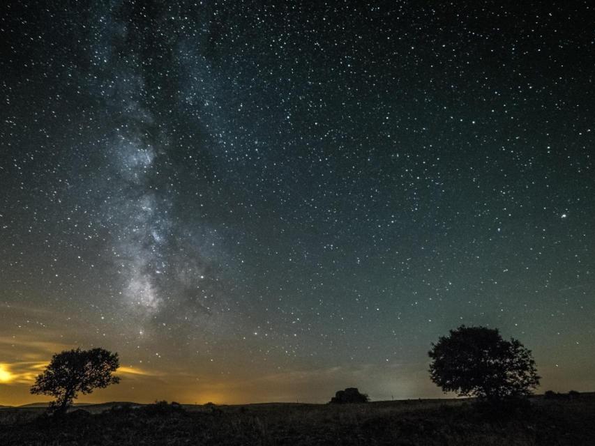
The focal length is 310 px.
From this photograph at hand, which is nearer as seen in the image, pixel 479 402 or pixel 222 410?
pixel 479 402

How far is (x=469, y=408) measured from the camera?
2226 cm

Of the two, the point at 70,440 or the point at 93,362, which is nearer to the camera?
the point at 70,440

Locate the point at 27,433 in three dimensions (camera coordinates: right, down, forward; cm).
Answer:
(-1470, 1148, 1715)

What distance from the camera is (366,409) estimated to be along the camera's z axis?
1029 inches

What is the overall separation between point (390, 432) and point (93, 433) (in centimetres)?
1555

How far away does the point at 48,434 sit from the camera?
54.9 ft

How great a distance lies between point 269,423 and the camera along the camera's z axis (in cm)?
1884

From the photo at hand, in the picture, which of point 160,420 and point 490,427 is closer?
point 490,427

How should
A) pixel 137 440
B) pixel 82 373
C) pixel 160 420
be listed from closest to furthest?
1. pixel 137 440
2. pixel 160 420
3. pixel 82 373

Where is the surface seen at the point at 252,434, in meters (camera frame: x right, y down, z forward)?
(-2.21, 10.48, 15.61)

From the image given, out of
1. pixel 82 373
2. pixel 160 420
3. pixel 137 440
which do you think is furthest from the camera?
pixel 82 373

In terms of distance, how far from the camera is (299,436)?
49.5ft

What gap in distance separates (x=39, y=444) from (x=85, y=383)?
1393 centimetres

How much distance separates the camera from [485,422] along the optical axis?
1795cm

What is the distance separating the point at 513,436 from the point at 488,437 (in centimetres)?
199

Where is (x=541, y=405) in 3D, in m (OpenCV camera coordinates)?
(19.60, 14.62, 25.24)

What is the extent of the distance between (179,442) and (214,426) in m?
3.46

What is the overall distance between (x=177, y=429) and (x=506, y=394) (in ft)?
67.0

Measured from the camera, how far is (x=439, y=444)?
13.5 meters

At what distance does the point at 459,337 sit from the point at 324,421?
1205 centimetres

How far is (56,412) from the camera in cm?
2316

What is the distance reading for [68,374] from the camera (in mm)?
25765
